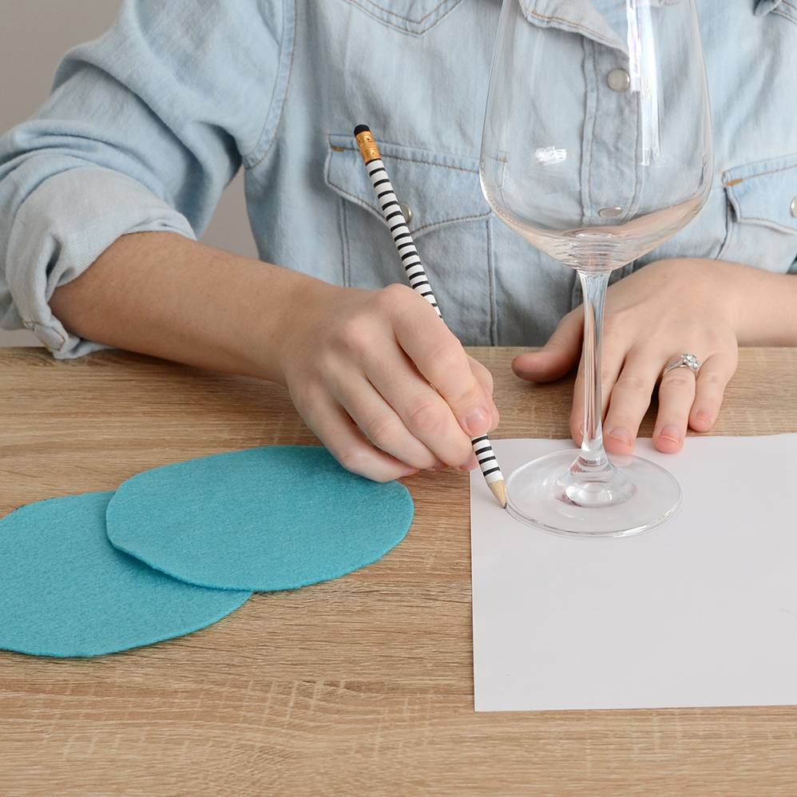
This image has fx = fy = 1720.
Work out how far the striped pencil @ column 418, row 279 is from the camera's viewpoint.
Options: 19.6 inches | 31.8 inches
Answer: 31.8 inches
Where along the depth axis is the felt coaster @ column 258, row 517, counting from the camera?
Options: 29.0 inches | 15.8 inches | 53.1 inches | 8.6 inches
Answer: 29.0 inches
What is the depth value of the point at column 325, row 251?
Options: 41.8 inches | 25.4 inches
Answer: 41.8 inches
i need the depth for the point at column 285, row 201
Options: 18.9 inches | 41.1 inches
Answer: 41.1 inches
The point at column 423, row 573 — depth?
Options: 78.5 inches | 16.7 inches | 28.0 inches | 46.8 inches
Answer: 28.0 inches
What distance is the point at column 455, row 445 from the camera at?
Options: 57.8 inches | 112.3 inches | 29.7 inches
Answer: 29.7 inches
